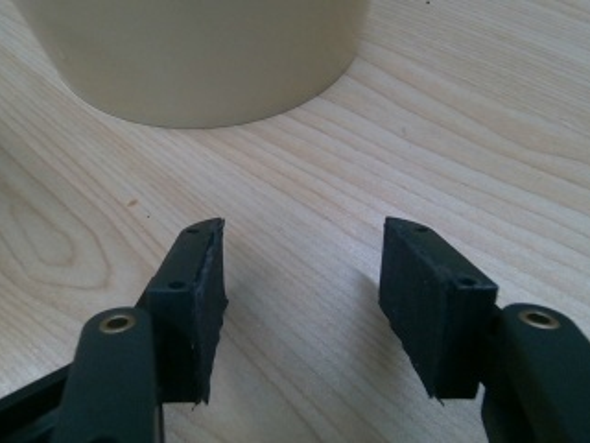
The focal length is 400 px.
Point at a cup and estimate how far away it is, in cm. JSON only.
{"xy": [177, 63], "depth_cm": 11.9}
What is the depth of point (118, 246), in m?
0.118
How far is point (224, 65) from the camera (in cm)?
12.1
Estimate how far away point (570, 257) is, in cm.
11.6
